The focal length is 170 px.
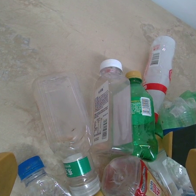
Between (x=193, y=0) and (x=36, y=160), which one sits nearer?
(x=36, y=160)

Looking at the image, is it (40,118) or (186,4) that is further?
(186,4)

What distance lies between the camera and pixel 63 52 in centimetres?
31.7

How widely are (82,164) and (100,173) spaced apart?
0.064m

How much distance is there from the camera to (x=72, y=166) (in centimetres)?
21.5

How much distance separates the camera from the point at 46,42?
30.9 centimetres

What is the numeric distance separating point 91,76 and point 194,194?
242 mm

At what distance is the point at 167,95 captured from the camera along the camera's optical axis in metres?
0.402

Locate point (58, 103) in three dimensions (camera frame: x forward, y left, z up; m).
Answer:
(0.213, 0.050, -0.007)

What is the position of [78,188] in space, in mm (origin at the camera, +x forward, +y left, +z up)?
(213, 24, -114)

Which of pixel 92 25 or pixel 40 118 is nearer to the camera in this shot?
pixel 40 118

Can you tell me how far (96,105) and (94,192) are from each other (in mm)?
128

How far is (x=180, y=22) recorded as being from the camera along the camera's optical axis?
0.563 metres

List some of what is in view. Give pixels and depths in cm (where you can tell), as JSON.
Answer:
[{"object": "green neck label", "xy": [77, 167], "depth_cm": 21.4}, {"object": "green bottle", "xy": [141, 119], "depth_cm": 26.7}, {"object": "white-capped clear bottle", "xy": [111, 114]}, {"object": "red band", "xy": [155, 87]}]

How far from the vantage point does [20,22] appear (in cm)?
30.0

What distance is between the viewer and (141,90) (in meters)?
0.295

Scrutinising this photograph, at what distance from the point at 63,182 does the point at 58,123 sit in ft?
0.306

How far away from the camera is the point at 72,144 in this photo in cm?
20.8
